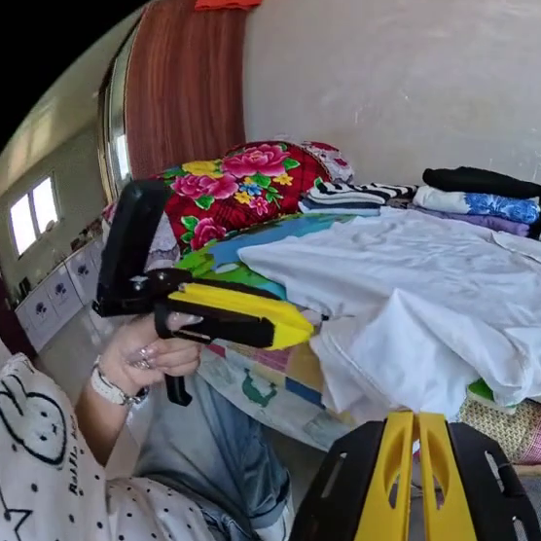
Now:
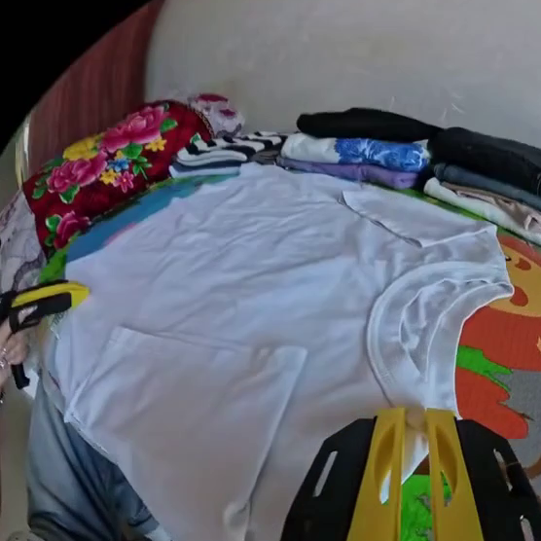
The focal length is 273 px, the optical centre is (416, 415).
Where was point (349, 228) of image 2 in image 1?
[511, 258]
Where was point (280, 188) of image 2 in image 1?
[431, 227]
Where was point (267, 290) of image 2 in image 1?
[490, 287]
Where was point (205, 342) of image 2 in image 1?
[462, 309]
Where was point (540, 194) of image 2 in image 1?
out of view
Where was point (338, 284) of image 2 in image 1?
[535, 292]
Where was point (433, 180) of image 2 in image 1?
out of view
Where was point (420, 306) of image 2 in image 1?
out of view
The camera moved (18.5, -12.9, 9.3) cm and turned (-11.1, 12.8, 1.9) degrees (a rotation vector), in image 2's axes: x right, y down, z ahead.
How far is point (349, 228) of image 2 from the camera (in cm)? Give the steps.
Same point in image 1: (511, 258)
Lens distortion: too large to triangulate
Depth ≈ 36.3 cm
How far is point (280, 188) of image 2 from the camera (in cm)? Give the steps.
Same point in image 1: (431, 227)
Lens distortion: too large to triangulate
Depth ≈ 42.0 cm
